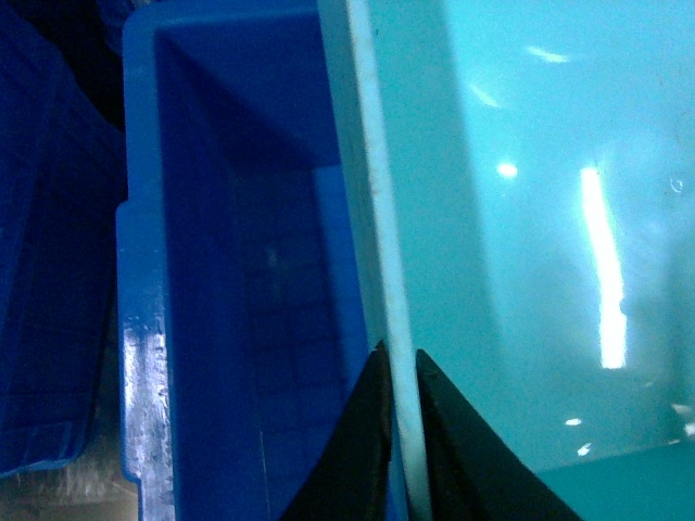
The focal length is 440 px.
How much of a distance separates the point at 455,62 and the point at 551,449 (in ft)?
0.537

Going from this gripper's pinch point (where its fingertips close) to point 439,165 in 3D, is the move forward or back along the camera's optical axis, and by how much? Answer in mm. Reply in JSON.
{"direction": "forward", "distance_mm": 76}

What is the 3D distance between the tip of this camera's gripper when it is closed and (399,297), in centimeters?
2.5

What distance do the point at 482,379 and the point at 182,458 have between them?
0.122m

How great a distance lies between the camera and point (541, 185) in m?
0.182

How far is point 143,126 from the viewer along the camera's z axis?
8.14 inches

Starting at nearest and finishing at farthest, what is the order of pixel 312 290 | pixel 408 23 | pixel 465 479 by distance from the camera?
pixel 465 479, pixel 408 23, pixel 312 290

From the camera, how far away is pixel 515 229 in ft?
0.588

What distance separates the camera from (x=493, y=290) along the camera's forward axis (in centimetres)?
17.7

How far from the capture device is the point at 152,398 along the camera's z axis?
0.172 m

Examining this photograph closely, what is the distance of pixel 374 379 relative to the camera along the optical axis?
8.2 cm

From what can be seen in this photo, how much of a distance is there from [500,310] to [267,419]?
0.732 ft

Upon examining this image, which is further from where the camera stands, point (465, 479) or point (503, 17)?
point (503, 17)

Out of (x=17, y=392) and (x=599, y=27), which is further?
(x=17, y=392)

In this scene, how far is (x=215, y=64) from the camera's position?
10.03 inches

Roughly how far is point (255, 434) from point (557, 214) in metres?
0.250

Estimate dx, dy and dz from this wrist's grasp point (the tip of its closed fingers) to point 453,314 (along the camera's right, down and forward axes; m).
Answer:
(0.029, -0.005, 0.072)

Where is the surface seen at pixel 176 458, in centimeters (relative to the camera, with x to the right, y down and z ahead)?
(-6.9, 7.2, 16.7)

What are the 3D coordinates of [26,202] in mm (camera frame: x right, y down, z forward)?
(-300, -62, 399)

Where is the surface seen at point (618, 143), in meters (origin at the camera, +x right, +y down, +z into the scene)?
(0.113, -0.055, 0.189)

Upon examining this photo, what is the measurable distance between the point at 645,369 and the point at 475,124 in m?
0.126

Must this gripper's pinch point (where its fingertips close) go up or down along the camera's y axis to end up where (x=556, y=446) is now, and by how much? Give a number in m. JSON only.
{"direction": "down", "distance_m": 0.049}

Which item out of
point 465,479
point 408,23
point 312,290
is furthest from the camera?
point 312,290

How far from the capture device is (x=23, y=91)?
1.296 ft

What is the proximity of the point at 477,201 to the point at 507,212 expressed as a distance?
0.014 meters

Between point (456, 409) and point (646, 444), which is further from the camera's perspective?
point (646, 444)

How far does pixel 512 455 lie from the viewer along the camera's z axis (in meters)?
0.069
